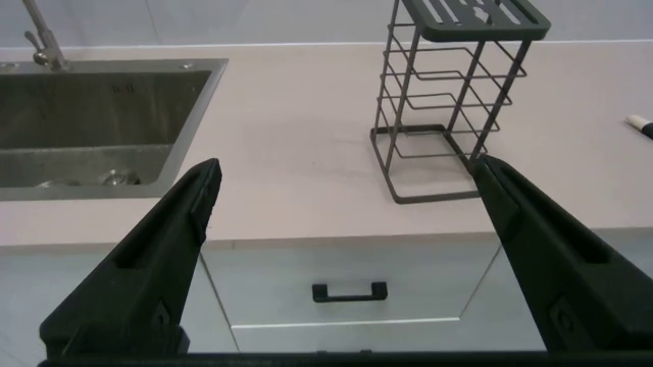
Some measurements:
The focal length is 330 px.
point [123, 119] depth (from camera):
26 in
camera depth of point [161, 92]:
25 in
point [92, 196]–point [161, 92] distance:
13 in
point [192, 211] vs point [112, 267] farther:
point [192, 211]
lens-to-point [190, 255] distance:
4 in
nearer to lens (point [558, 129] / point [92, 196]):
point [92, 196]
